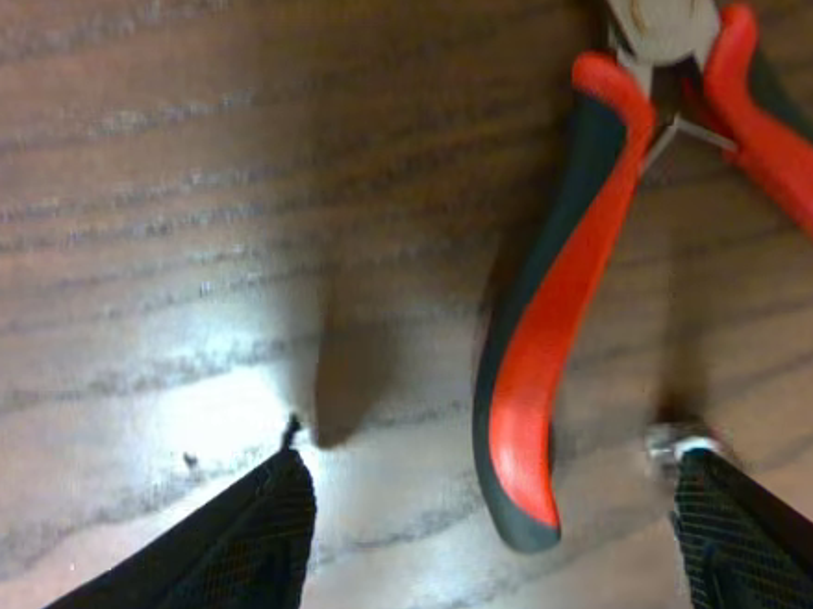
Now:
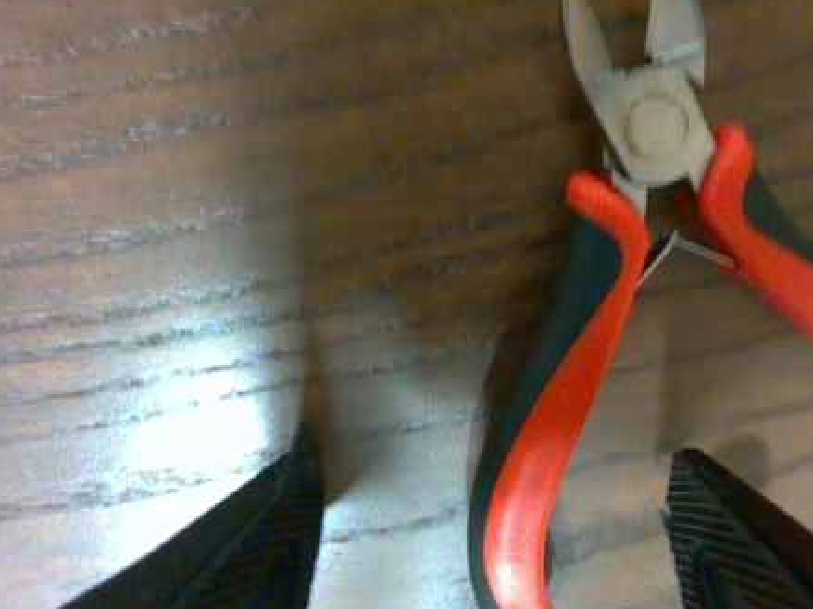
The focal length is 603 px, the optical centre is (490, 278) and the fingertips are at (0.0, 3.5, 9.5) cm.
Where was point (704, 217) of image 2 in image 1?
[708, 98]
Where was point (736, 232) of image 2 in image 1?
[740, 111]
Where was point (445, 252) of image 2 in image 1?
[452, 139]
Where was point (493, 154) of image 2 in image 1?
[500, 40]
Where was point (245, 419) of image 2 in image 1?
[256, 309]
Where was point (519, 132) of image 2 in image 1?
[526, 17]
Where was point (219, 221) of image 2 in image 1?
[229, 104]
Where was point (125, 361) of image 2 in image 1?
[138, 249]
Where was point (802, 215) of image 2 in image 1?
[806, 105]
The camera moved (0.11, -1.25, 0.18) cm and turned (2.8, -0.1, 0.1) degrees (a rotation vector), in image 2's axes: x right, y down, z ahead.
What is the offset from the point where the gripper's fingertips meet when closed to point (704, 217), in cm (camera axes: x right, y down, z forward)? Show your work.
Match in image 1: (708, 98)
Lens distortion: small
With the camera's turn undone = (708, 98) rotated by (-2.8, 0.1, -0.1) degrees = (706, 129)
Shift in y = 129 - 217 = -88 px
Pixels from centre = 129 - 278 = -149 px
Depth = (focal length × move down - pixels from centre × move ahead) / shift = (603 × (-1.25) - (-149) × 0.18) / (-88) = (-753.75 - (-26.82)) / (-88) = -726.93 / (-88) = 8.3 cm
Right of the camera = (x - centre x) × depth / focal length = (704 - 490) × 8.3 / 603 = 2.9 cm
Down from the camera = (y - centre y) × depth / focal length = (217 - 278) × 8.3 / 603 = -0.8 cm
From the fingertips = (right, down, depth) - fingertips = (2.9, -0.8, 8.3) - (0.0, 3.5, 9.5) = (2.9, -4.3, -1.2) cm
Would closing now pinch that exact spot? no
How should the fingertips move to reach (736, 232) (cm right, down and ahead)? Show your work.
Match in image 1: (740, 111)
Lens distortion: small
With the camera's turn undone = (740, 111) rotated by (-2.8, 0.1, -0.1) degrees = (738, 142)
Shift in y = 142 - 232 = -90 px
Pixels from centre = 142 - 278 = -136 px
Depth = (focal length × move down - pixels from centre × move ahead) / shift = (603 × (-1.25) - (-136) × 0.18) / (-90) = (-753.75 - (-24.48)) / (-90) = -729.27 / (-90) = 8.1 cm
Right of the camera = (x - centre x) × depth / focal length = (736 - 490) × 8.1 / 603 = 3.3 cm
Down from the camera = (y - centre y) × depth / focal length = (232 - 278) × 8.1 / 603 = -0.6 cm
From the fingertips = (right, down, depth) - fingertips = (3.3, -0.6, 8.1) - (0.0, 3.5, 9.5) = (3.3, -4.1, -1.4) cm
Would closing now pinch that exact spot? no
